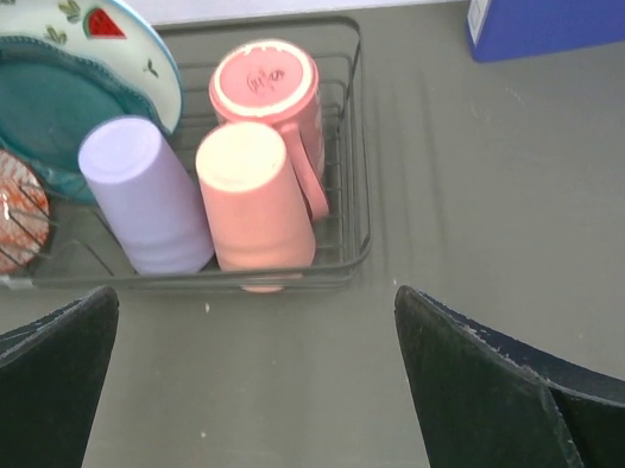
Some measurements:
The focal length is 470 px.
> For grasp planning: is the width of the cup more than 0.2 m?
no
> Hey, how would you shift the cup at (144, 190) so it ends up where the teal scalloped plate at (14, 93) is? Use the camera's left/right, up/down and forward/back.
0.12 m left / 0.09 m up / 0.06 m forward
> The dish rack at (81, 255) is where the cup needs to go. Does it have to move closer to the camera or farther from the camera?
farther
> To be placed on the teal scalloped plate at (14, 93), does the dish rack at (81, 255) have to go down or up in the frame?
up
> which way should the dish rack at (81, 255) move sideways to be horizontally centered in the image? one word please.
right
